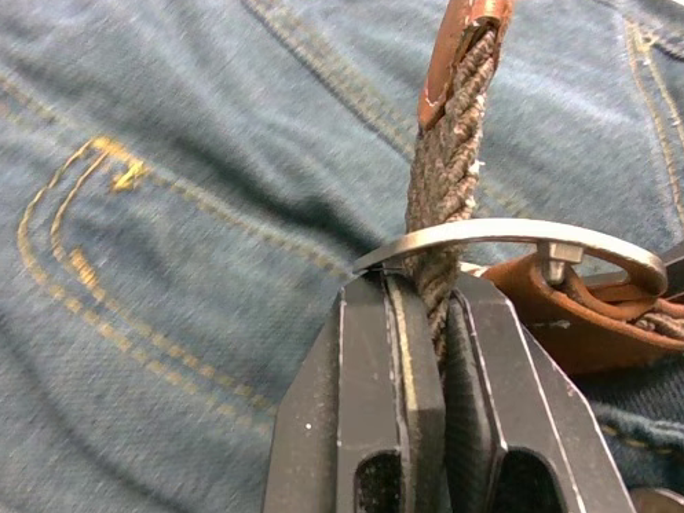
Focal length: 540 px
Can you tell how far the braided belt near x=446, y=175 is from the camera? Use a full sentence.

Measured from the camera, the braided belt near x=446, y=175 is 2.9 in away.

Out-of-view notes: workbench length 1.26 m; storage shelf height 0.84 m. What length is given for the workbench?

1.26 m

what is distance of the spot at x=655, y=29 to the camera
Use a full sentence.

Relative to the camera, the spot at x=655, y=29 sits at a depth of 9.0 in.

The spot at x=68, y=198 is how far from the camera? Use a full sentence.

The spot at x=68, y=198 sits 5.5 in from the camera.

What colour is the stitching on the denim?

The stitching on the denim is yellowish gold.

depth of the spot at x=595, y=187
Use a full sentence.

The spot at x=595, y=187 sits 6.5 in from the camera.

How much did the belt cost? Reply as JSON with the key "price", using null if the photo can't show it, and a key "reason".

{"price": null, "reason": "The photo doesn't show what the belt cost."}

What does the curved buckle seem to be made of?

It seems to be made of metal.

